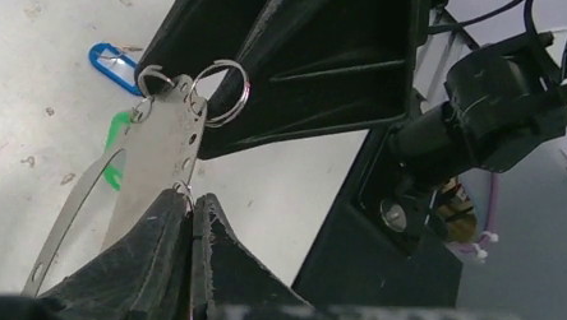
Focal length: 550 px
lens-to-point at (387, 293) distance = 0.443 m.
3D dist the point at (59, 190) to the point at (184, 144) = 0.167 m.
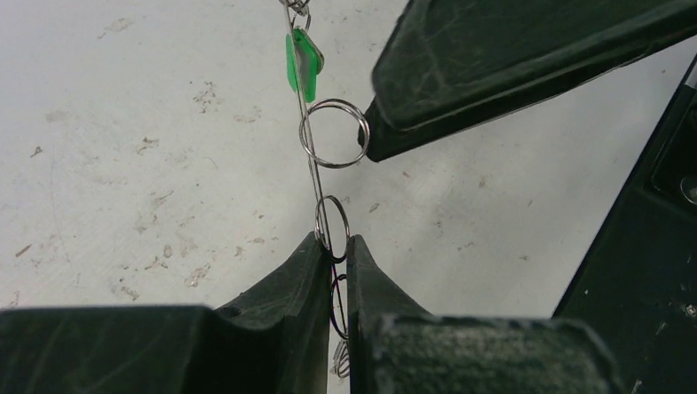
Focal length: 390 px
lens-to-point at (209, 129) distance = 0.350 m.
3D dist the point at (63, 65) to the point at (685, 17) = 0.473 m.
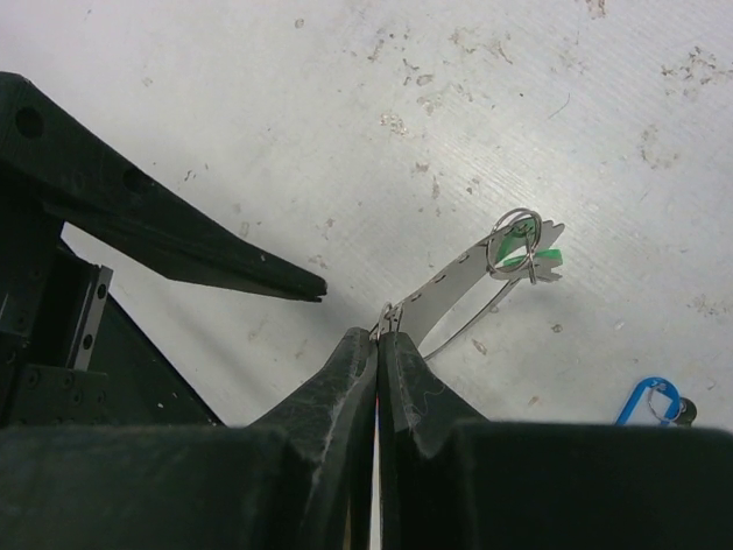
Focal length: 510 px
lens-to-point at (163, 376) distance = 0.366 m.
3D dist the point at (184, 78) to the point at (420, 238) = 0.214 m.
